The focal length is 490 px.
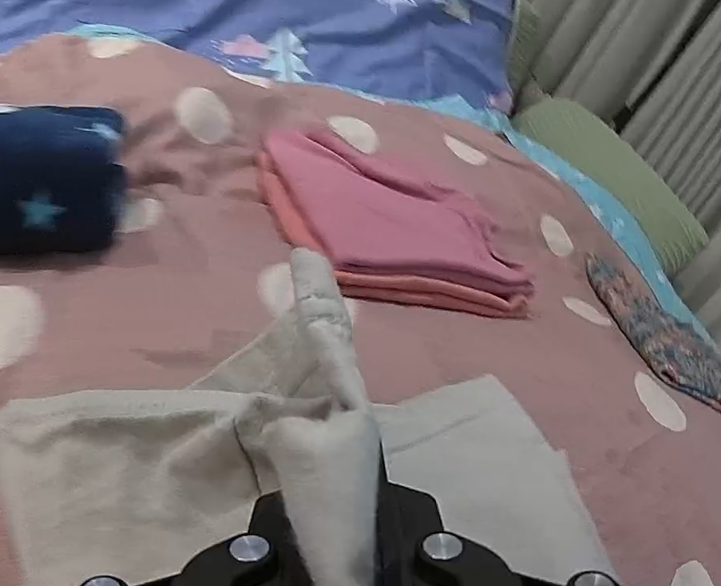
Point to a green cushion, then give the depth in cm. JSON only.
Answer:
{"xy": [616, 176], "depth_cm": 94.2}

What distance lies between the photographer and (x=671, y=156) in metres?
0.978

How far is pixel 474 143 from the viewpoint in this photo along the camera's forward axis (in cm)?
73.8

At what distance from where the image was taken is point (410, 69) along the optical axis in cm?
93.0

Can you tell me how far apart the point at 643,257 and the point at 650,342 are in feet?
1.281

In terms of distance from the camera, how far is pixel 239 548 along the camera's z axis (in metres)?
0.075

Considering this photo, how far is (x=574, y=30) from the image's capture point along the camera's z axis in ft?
3.903

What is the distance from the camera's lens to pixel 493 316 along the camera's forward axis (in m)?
0.388

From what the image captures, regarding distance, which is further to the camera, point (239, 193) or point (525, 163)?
point (525, 163)

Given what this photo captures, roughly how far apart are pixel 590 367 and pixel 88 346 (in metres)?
0.372

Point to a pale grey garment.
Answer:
(113, 472)

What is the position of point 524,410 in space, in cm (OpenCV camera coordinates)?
(10.8, 7.6, 30.5)

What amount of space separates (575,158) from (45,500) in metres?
1.108

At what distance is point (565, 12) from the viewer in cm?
120.8

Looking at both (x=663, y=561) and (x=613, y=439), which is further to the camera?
(x=613, y=439)

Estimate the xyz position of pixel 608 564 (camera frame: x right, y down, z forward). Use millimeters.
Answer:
(155, 164, 241)

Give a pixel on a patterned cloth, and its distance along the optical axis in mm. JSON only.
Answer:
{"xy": [681, 353], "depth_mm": 468}

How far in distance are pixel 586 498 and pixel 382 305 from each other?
0.192 meters

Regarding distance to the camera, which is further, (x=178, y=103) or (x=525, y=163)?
(x=525, y=163)

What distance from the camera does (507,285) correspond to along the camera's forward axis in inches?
15.54
